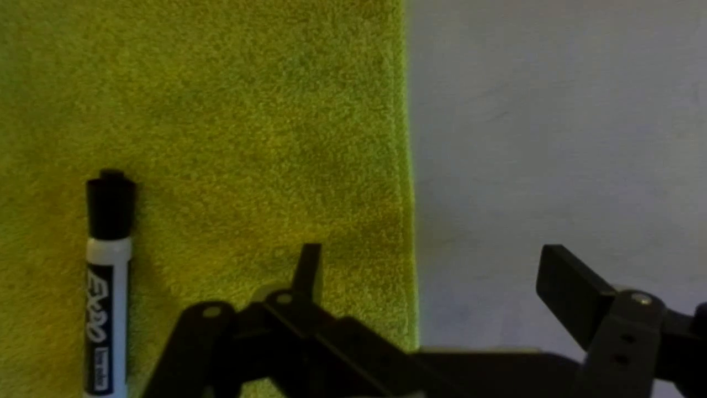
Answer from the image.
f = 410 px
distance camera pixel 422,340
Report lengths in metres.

roughly 0.201 m

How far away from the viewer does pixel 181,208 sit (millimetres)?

roughly 186 mm

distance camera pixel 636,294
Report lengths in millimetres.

roughly 116 mm

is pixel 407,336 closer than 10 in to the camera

yes

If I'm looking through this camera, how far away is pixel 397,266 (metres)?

roughly 0.188 m

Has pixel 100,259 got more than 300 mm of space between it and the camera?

no

